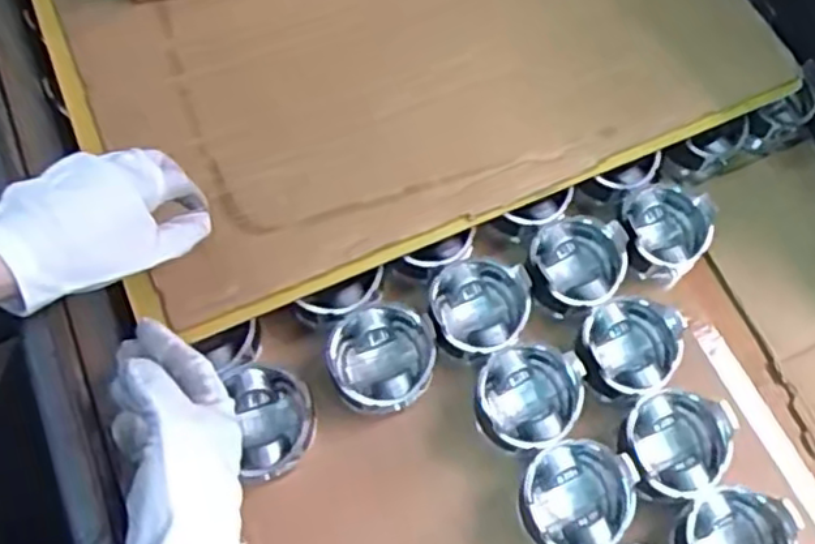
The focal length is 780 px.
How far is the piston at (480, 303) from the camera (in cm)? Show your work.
Opposite edges: (427, 309), (531, 309)
Real size ≈ 9.3 cm
Size in the image = 531 - 427 = 104 px
Distance = focal length · real size / size in the image = 780 · 9.3 / 104 = 69.8 cm
